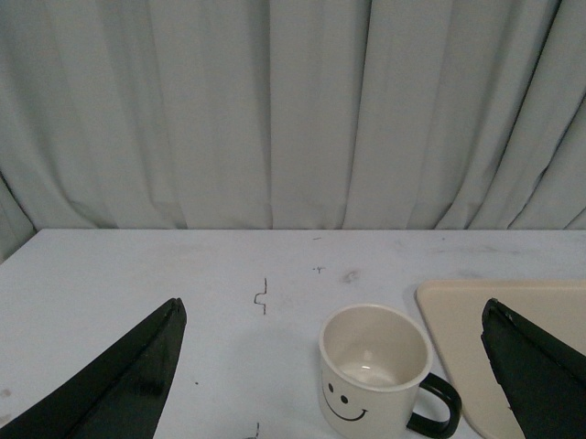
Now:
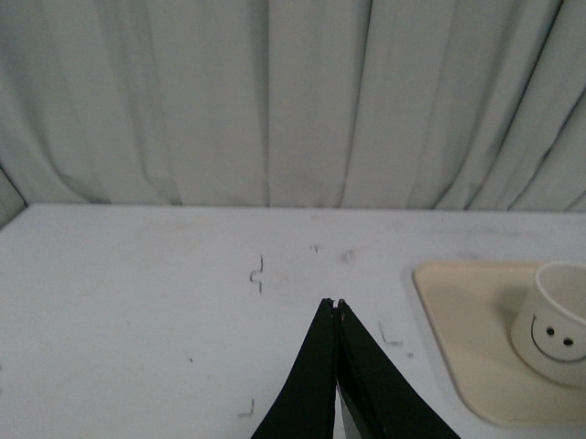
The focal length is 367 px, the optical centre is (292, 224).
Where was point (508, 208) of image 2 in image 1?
[509, 227]
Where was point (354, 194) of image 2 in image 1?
[356, 215]
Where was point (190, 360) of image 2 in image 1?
[196, 384]
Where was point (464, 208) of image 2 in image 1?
[465, 227]
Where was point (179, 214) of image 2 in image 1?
[184, 237]
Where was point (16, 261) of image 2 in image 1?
[25, 285]
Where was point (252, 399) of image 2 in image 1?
[257, 422]
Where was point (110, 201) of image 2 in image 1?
[117, 226]
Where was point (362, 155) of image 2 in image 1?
[362, 177]
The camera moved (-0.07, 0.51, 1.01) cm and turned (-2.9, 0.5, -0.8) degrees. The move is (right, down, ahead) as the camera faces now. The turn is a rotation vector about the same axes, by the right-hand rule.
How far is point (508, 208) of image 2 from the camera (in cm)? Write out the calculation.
In image 1: (509, 227)
Lens distortion: small
With the camera's turn undone = (509, 227) rotated by (2.9, -0.5, 0.8) degrees = (505, 211)
Disparity in x = 505 - 508 = -3 px, too small to triangulate
Estimated depth: about 61.4 cm
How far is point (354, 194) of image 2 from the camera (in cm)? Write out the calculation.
In image 1: (356, 215)
Lens distortion: small
With the camera's turn undone = (356, 215) rotated by (2.9, -0.5, 0.8) degrees = (353, 197)
Disparity in y = 197 - 194 = 3 px, too small to triangulate
Estimated depth: about 58.3 cm
